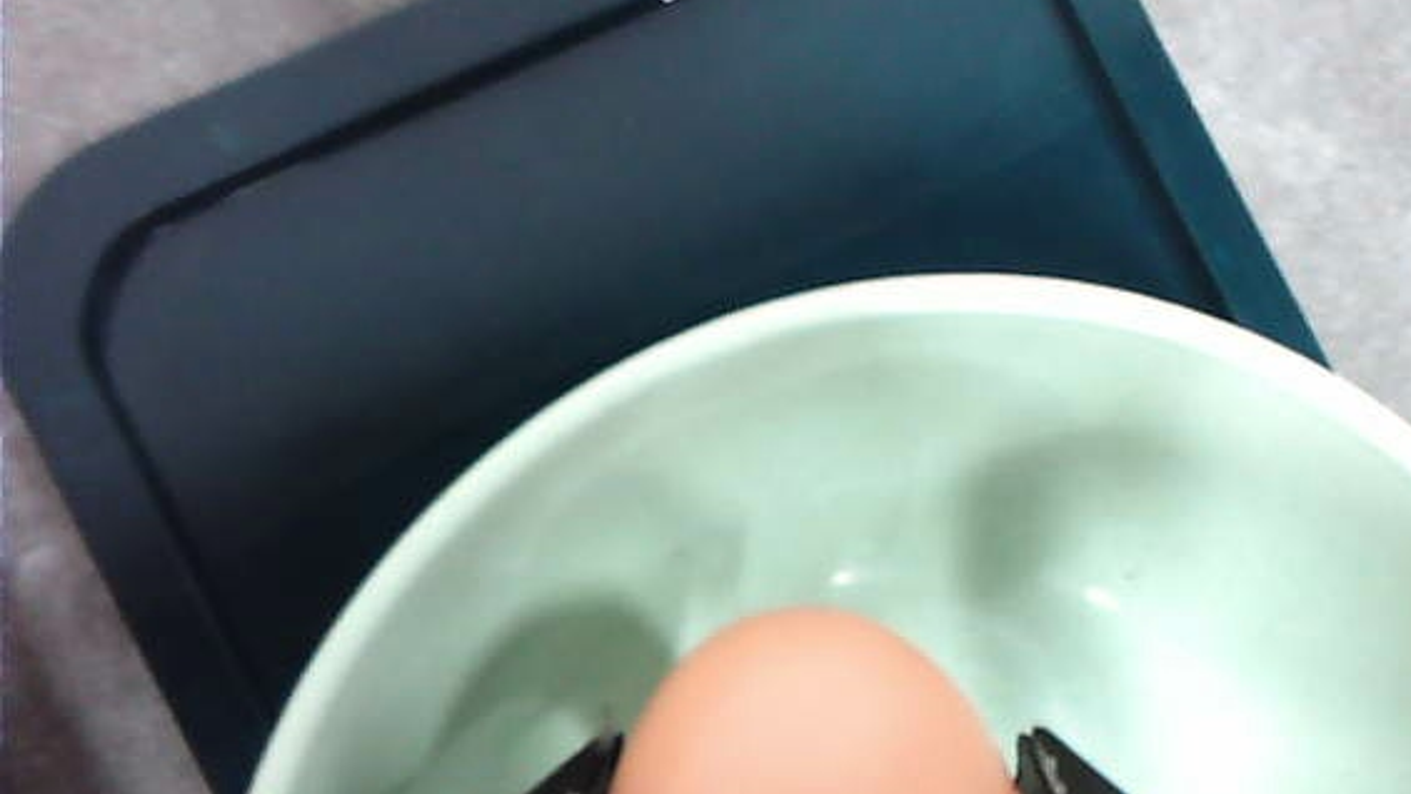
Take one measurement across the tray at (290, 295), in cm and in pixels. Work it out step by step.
Actual span: about 16.3 cm
Edge pixels: (75, 512), (1162, 55)
Apparent span = sqrt((1162 - 75)^2 + (512 - 55)^2) = 1179 px
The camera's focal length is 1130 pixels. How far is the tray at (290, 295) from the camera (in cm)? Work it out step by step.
Distance from the camera = focal length * actual span / apparent span = 1130 * 16.3 / 1179 = 15.6 cm
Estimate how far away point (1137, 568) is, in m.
0.146
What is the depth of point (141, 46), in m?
0.159
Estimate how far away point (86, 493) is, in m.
0.150
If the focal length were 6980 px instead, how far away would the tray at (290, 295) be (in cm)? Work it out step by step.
Distance from the camera = focal length * actual span / apparent span = 6980 * 16.3 / 1179 = 96.5 cm
